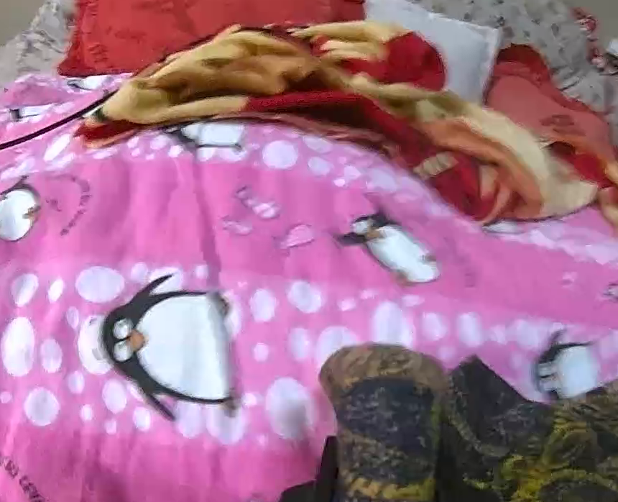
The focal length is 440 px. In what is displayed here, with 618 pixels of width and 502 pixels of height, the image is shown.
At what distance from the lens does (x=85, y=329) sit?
0.14m

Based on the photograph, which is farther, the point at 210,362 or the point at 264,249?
the point at 264,249

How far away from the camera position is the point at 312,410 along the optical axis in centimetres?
15.5

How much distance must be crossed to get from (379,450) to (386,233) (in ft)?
0.47

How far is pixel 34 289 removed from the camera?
148 millimetres

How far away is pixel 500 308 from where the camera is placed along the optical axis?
0.647ft

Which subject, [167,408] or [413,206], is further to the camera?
[413,206]

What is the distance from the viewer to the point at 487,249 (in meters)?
0.24

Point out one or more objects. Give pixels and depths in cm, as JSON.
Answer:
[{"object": "pink penguin blanket", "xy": [128, 248], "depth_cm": 17.0}, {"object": "red frilled pillow", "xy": [185, 4], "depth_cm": 51.7}]

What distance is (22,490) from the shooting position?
0.354 ft

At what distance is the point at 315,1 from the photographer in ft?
1.83

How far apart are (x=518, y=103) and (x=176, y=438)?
835 mm

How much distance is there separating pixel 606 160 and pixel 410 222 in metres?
0.35

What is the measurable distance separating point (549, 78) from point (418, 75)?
0.73 metres

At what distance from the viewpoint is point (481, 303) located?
0.643 ft

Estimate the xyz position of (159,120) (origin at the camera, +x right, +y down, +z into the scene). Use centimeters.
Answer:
(-8.3, -7.3, 22.5)

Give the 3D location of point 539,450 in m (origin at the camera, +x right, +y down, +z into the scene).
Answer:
(0.078, 0.066, 0.123)

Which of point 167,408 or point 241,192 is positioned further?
point 241,192
